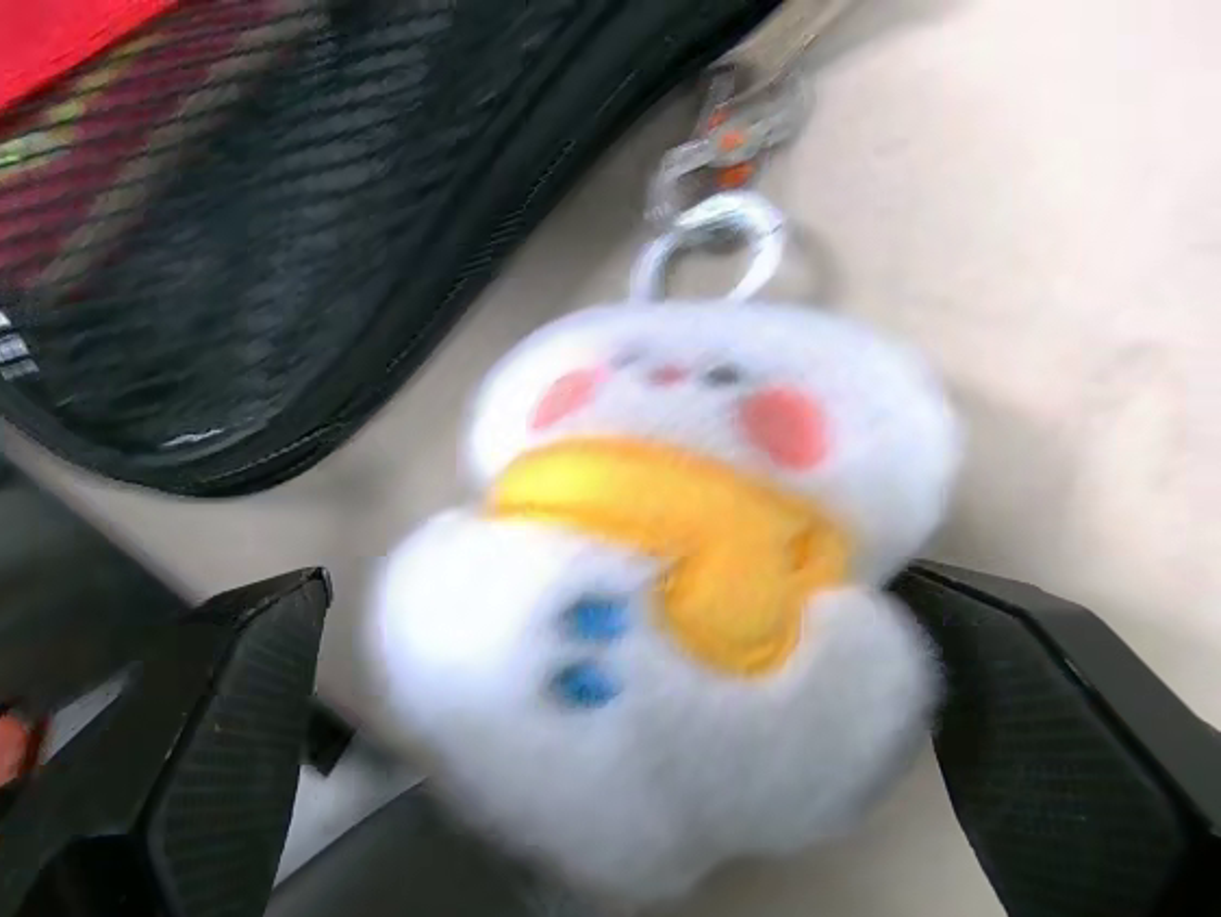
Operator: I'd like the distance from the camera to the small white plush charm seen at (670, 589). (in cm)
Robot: It's 7.9 cm away.
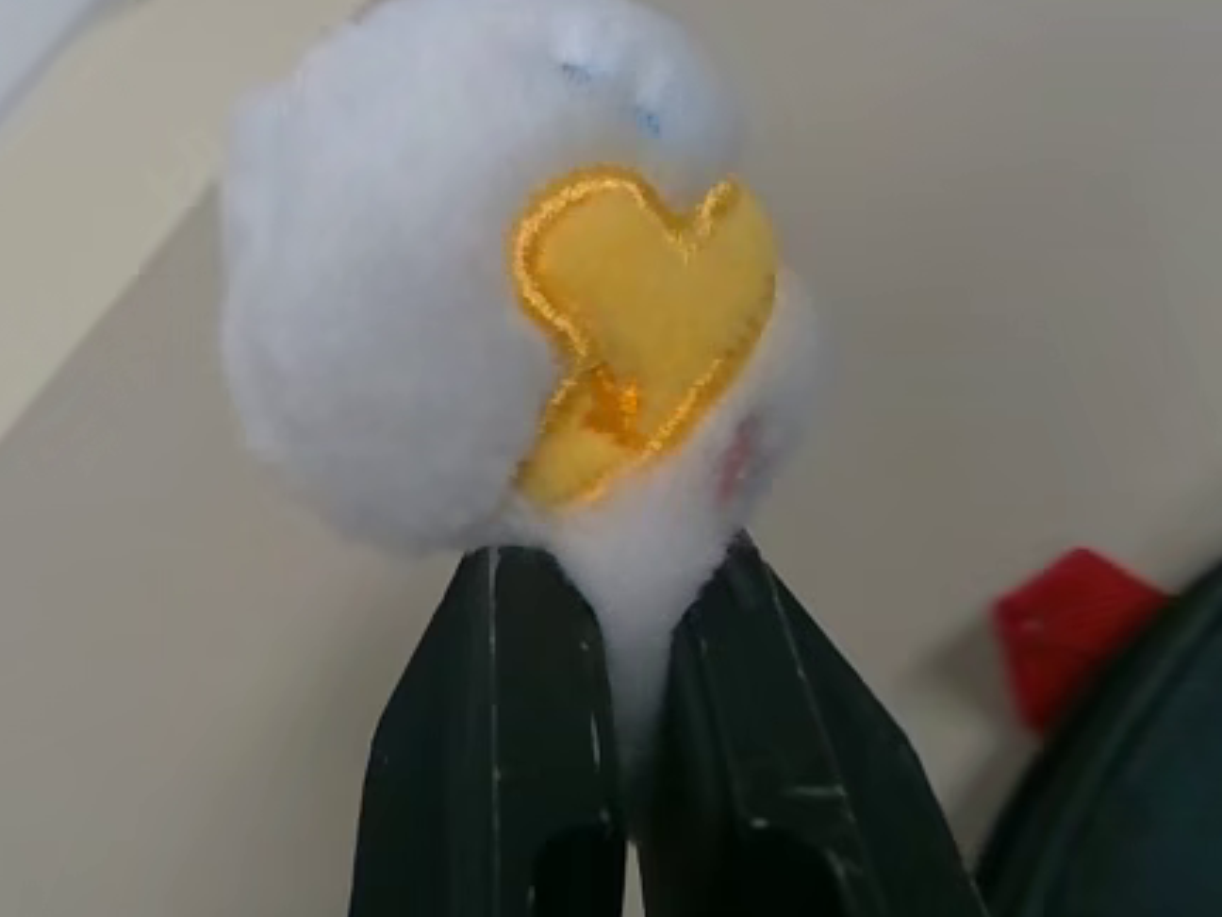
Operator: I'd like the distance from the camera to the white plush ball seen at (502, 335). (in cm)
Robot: It's 7.6 cm away.
